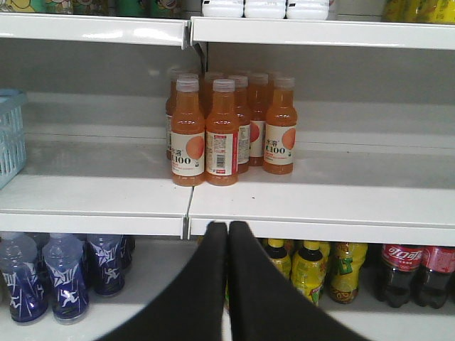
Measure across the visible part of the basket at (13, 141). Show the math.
Physical span ≈ 16.8 cm
Edges: (13, 89), (13, 177)
Apparent span = 177 − 89 = 88 px
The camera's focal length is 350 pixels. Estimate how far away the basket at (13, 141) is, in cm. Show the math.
Distance = focal length × physical span / apparent span = 350 × 16.8 / 88 = 66.8 cm
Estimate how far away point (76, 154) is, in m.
0.795
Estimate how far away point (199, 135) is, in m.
0.635
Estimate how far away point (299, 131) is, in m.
0.872
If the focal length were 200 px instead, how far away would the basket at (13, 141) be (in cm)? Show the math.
Distance = focal length × physical span / apparent span = 200 × 16.8 / 88 = 38.2 cm
